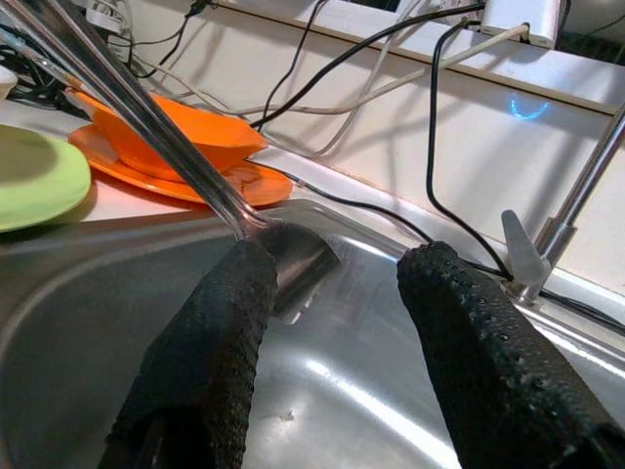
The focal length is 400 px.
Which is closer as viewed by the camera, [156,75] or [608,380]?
[608,380]

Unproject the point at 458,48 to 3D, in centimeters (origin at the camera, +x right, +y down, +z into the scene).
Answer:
(15.8, -19.6, 41.7)

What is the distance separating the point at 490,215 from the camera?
462mm

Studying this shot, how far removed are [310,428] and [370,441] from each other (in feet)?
0.214

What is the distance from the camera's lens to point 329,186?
0.543 m

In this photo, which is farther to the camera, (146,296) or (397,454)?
(397,454)

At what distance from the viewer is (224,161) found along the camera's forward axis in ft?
1.221

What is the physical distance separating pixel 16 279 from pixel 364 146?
1.392 ft

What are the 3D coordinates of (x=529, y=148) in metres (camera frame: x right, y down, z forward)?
(0.241, -0.092, 0.430)

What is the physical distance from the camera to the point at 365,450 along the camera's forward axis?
15.63 inches

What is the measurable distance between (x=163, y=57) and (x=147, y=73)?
0.040 meters

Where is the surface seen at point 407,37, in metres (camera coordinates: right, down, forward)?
(0.111, -0.222, 0.448)

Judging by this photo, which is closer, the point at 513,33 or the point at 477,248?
the point at 513,33

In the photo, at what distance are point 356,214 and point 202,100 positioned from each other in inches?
12.43

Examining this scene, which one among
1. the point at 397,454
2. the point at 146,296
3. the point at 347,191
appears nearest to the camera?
the point at 146,296

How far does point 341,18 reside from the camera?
0.482m

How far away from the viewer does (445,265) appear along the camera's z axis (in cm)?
8.7

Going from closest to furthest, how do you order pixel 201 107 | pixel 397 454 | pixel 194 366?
pixel 194 366, pixel 397 454, pixel 201 107

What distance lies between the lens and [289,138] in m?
0.579

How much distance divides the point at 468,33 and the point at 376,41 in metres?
0.097

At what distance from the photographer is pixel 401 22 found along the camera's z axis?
16.77 inches

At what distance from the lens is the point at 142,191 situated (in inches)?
13.68

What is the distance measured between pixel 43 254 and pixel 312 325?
30.0 cm
